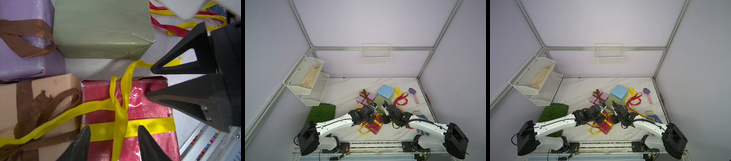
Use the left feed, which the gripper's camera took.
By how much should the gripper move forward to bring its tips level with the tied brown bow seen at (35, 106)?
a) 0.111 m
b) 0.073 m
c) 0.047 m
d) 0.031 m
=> d
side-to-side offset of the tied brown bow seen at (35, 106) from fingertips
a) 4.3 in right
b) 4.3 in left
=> b
